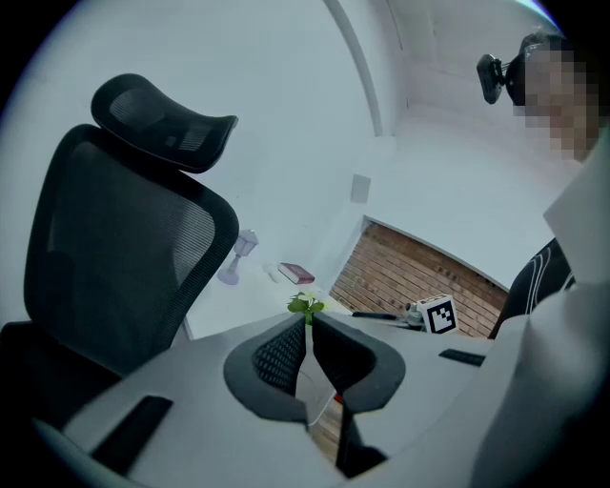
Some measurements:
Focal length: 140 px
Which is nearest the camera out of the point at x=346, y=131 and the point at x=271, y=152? point at x=271, y=152
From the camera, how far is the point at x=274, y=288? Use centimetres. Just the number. 58.7
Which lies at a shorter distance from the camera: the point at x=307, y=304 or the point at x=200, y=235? point at x=200, y=235
